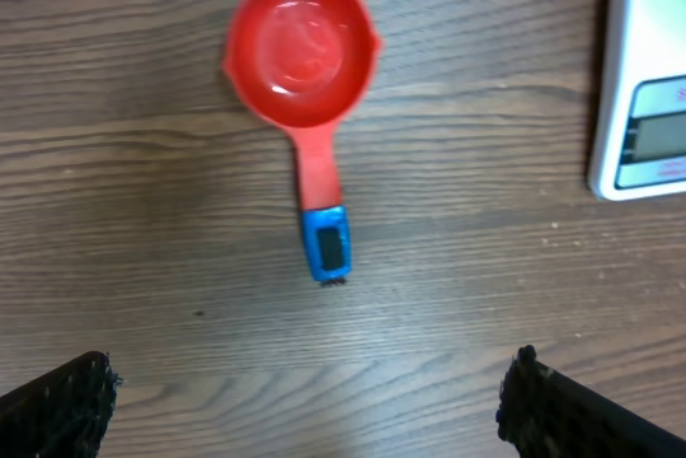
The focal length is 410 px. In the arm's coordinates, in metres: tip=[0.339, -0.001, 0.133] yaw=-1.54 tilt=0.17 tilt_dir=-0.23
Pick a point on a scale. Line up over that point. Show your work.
Scale: at (657, 148)
Going straight down, the gripper lands at: (303, 225)
Gap right in the image: about 0.179 m
Gap up in the image: about 0.041 m
Image right, in the arm's axes = (cos(yaw), sin(yaw)) = (cos(-1.54), sin(-1.54)) = (0.031, -1.000)
Image up, in the arm's axes = (-sin(yaw), cos(yaw)) = (1.000, 0.031)
Move = gap right * image right + gap up * image up = 0.179 * (0.031, -1.000) + 0.041 * (1.000, 0.031) = (0.047, -0.178) m
Goal = tip + move = (0.339, -0.001) + (0.047, -0.178) = (0.386, -0.179) m
Length of the move = sqrt(0.047^2 + (-0.178)^2) = 0.184 m
Lined up before the move (within 0.02 m)? 0.184 >= 0.02, so no
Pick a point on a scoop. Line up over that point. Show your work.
Scoop: at (304, 45)
Going straight down, the gripper lands at: (303, 225)
Gap right in the image: about 0.001 m
Gap up in the image: about 0.087 m
Image right, in the arm's axes = (cos(yaw), sin(yaw)) = (cos(-1.54), sin(-1.54)) = (0.031, -1.000)
Image up, in the arm's axes = (-sin(yaw), cos(yaw)) = (1.000, 0.031)
Move = gap right * image right + gap up * image up = 0.001 * (0.031, -1.000) + 0.087 * (1.000, 0.031) = (0.087, 0.002) m
Goal = tip + move = (0.339, -0.001) + (0.087, 0.002) = (0.426, 0.001) m
Length of the move = sqrt(0.087^2 + 0.002^2) = 0.087 m
Lined up before the move (within 0.02 m)? 0.087 >= 0.02, so no
